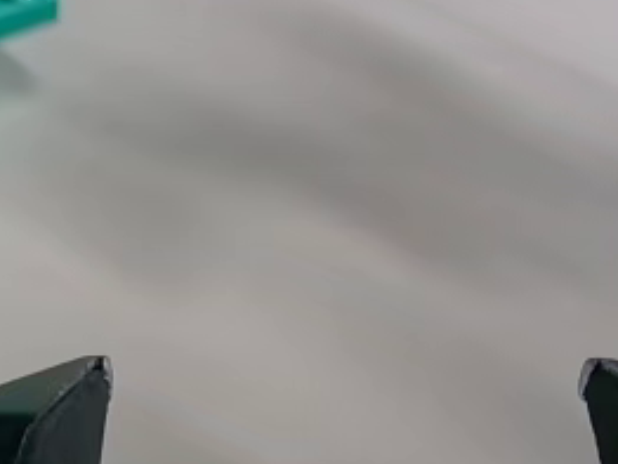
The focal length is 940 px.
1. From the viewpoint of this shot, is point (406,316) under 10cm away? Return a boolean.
False
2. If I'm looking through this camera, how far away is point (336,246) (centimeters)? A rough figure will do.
I'd estimate 23cm.
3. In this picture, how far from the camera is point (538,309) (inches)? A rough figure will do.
Point (538,309) sits about 9in away.
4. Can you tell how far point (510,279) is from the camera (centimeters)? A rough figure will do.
I'd say 23cm.
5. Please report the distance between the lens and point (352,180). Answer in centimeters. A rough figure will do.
Its depth is about 25cm.
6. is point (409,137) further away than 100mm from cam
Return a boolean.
True
